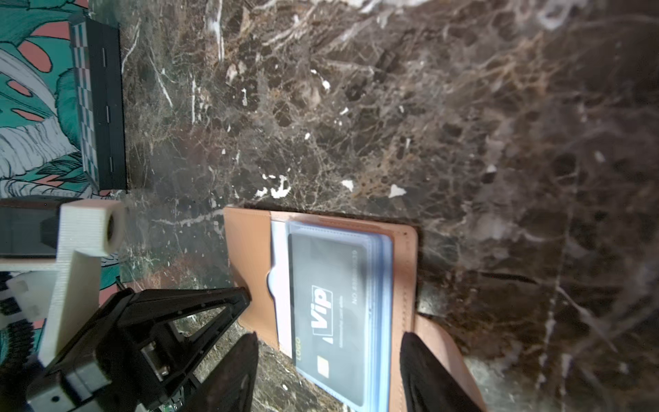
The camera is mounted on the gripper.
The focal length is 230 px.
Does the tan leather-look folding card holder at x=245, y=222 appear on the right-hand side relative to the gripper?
Nope.
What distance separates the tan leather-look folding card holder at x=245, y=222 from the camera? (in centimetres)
Around 18.8 cm.
